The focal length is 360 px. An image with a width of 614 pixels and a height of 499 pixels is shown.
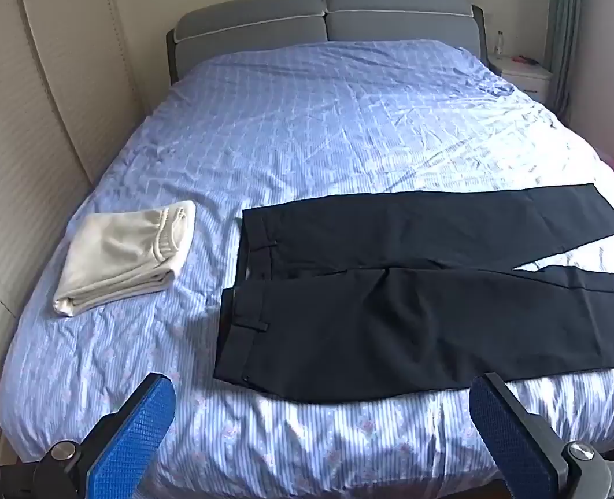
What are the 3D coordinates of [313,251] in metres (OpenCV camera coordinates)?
(0.012, 0.004, 0.653)

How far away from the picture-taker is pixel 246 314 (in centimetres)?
51.4

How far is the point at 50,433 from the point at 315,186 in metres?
0.76

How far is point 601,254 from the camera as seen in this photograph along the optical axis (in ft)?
1.88

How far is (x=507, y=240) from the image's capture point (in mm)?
634

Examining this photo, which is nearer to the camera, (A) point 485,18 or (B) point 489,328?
(B) point 489,328

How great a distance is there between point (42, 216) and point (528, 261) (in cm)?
175.2

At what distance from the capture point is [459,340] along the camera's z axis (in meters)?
0.50

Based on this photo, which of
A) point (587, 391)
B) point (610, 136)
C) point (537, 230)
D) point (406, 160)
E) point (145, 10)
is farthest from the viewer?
point (145, 10)

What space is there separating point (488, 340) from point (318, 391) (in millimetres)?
274

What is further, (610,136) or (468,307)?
(610,136)

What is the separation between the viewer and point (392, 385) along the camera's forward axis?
46.7 centimetres

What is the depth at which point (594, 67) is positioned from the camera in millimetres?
1377

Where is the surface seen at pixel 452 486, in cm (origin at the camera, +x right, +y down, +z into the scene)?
(23.4, 37.8, 44.6)

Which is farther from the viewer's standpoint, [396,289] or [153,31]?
[153,31]

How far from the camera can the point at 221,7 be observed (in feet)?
5.39

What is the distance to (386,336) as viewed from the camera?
51.9cm

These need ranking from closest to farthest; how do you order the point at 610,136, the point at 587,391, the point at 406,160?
the point at 587,391
the point at 406,160
the point at 610,136

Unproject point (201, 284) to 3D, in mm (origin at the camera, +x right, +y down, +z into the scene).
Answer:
(-195, 63, 637)

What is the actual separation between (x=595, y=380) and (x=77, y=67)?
2.36 m

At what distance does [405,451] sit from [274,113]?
105.3 cm

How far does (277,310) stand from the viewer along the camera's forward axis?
1.734 feet

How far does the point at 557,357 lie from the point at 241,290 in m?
0.52
